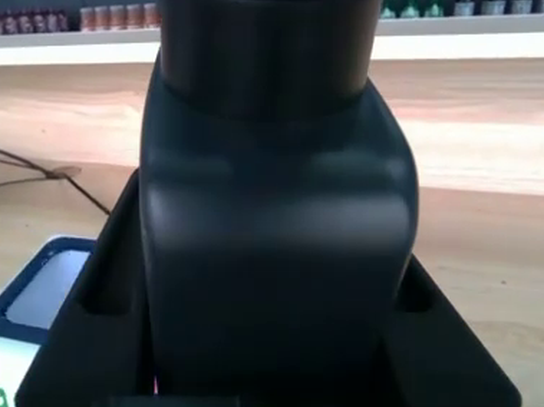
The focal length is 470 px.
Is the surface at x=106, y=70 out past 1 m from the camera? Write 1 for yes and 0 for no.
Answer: 0
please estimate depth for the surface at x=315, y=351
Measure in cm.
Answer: 7.7 cm
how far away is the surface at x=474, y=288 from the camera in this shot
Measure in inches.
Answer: 15.5 in
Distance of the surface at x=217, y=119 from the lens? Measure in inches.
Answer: 2.6 in
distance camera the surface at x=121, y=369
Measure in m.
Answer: 0.069 m
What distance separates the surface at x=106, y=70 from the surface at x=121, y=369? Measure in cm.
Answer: 56.5 cm
